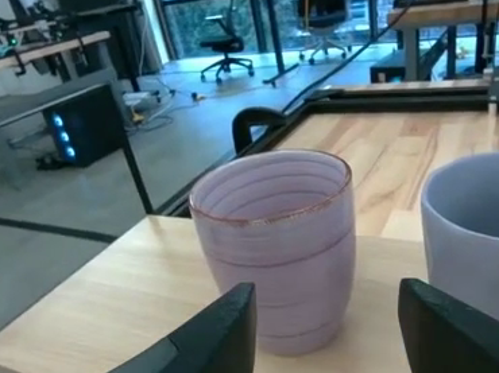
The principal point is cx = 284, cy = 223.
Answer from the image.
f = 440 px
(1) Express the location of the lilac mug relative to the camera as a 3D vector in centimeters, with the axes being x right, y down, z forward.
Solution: -0.7, 1.6, 20.8
